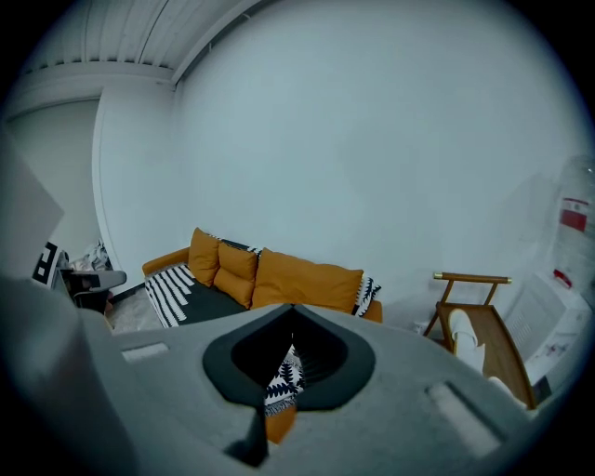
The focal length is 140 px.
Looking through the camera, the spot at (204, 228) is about one hundred twenty-four centimetres away.
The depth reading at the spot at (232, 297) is eighty-one centimetres.
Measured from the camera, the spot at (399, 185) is forty-five centimetres away.
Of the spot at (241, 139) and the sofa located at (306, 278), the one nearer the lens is the sofa located at (306, 278).
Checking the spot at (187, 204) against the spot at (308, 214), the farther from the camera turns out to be the spot at (187, 204).
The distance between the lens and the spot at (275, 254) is seventy-three centimetres.
